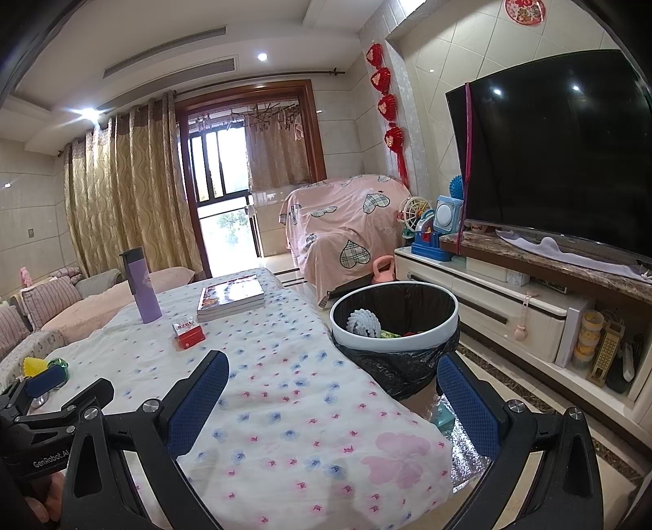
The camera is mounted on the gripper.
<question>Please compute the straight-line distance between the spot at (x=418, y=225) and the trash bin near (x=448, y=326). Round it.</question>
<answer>As the crow flies, the spot at (x=418, y=225) to the trash bin near (x=448, y=326) is 1.3 m.</answer>
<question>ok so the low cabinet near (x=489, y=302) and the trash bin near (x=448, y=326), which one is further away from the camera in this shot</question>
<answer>Of the low cabinet near (x=489, y=302) and the trash bin near (x=448, y=326), the camera is farther from the low cabinet.</answer>
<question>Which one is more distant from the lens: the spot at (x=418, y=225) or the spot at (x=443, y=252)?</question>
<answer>Of the spot at (x=418, y=225) and the spot at (x=443, y=252), the one farther from the camera is the spot at (x=418, y=225).</answer>
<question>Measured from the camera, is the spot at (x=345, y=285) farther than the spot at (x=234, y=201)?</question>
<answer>no</answer>
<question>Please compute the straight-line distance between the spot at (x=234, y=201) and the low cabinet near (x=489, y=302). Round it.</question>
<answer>The low cabinet near (x=489, y=302) lies at a distance from the spot at (x=234, y=201) of about 3.7 m.</answer>
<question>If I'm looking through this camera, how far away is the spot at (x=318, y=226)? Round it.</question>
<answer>The spot at (x=318, y=226) is at a depth of 1.8 m.</answer>
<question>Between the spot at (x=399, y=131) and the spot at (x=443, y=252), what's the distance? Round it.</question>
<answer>The direct distance between the spot at (x=399, y=131) and the spot at (x=443, y=252) works out to 1.0 m.</answer>
